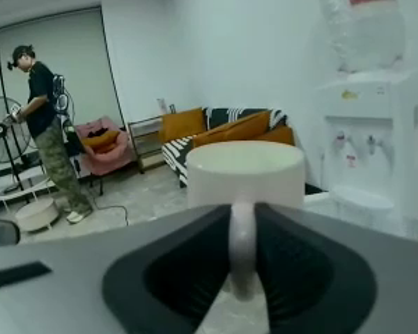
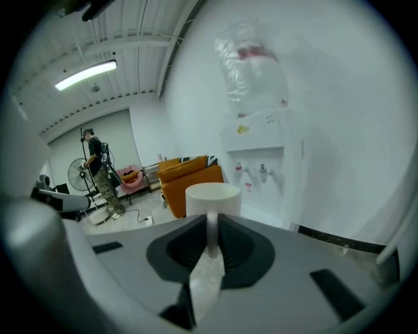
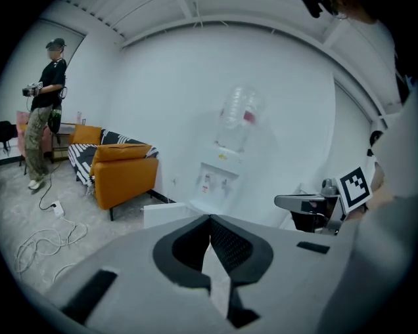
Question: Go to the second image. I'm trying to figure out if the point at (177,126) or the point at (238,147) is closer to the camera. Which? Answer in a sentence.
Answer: Comparing the point at (177,126) with the point at (238,147), the nearer to the camera is the point at (238,147).

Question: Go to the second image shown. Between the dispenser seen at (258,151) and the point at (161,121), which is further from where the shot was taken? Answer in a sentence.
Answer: Of the point at (161,121) and the dispenser seen at (258,151), the more remote from the camera is the point at (161,121).

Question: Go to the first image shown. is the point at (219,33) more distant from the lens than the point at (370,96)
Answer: yes

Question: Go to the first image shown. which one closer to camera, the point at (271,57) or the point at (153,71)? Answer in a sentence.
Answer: Looking at the point at (271,57) and the point at (153,71), what sits nearer the lens is the point at (271,57).

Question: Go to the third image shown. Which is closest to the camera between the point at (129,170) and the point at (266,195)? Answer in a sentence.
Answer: Between the point at (129,170) and the point at (266,195), the lens is nearest to the point at (129,170).

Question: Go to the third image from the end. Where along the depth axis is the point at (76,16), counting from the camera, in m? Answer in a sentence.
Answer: Looking through the camera, the point at (76,16) is about 2.44 metres away.

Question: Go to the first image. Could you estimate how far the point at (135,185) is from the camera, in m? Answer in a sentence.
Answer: The estimated depth of the point at (135,185) from the camera is 2.55 metres.

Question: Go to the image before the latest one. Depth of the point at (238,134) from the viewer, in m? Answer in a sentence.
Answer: The scene depth at the point at (238,134) is 0.34 metres.

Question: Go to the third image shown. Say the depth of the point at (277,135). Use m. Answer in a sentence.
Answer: The camera sees the point at (277,135) at a depth of 0.79 metres.

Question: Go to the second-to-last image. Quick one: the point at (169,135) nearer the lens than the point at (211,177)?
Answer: no

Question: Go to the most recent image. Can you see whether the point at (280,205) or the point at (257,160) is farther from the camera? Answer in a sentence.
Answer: When the point at (280,205) and the point at (257,160) are compared by camera distance, the farther is the point at (257,160).

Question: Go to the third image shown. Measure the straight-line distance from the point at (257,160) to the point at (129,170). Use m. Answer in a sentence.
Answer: In the real scene, the point at (257,160) and the point at (129,170) are separated by 1.16 metres, point to point.

